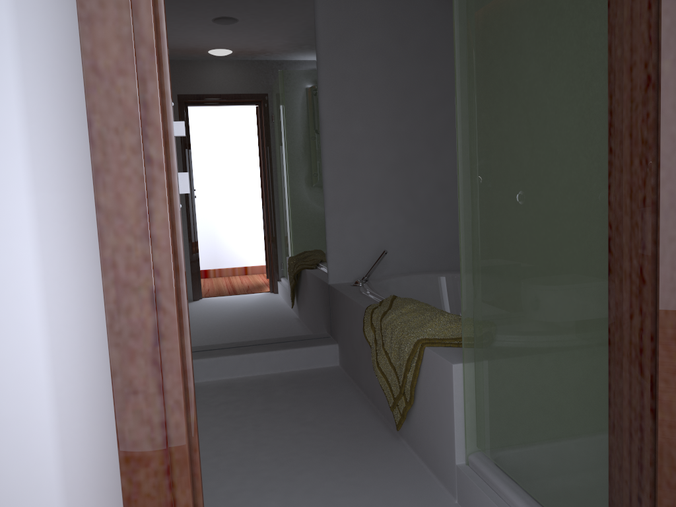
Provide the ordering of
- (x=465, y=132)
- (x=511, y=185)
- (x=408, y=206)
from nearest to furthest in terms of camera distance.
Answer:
(x=511, y=185), (x=465, y=132), (x=408, y=206)

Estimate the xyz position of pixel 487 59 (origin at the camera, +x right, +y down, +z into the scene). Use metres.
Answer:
(0.41, -0.53, 1.59)

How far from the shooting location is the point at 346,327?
3.16 metres

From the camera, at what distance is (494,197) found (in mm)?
1605

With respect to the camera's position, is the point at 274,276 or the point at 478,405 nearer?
the point at 478,405

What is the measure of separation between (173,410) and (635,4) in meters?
0.88

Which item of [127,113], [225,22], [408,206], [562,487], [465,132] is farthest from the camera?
[408,206]

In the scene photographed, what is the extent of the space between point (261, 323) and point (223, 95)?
1.32 metres

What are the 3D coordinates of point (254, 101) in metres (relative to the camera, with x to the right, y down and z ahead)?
(-0.47, -0.86, 3.31)

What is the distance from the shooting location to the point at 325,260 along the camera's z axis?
11.4ft

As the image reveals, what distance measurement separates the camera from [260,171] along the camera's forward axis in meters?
3.35

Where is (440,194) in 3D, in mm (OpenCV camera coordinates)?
(639, -368, 3645)

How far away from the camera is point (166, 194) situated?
687 mm

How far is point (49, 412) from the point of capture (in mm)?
724

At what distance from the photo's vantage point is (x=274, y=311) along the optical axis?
345cm

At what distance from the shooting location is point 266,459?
223 centimetres

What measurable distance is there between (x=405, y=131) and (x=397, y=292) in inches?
38.6

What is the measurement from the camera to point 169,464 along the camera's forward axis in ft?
2.34

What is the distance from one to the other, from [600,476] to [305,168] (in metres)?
2.49

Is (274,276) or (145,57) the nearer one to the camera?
(145,57)

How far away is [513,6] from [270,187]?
6.92ft

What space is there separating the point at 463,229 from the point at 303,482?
3.42 feet

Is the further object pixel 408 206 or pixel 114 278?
pixel 408 206
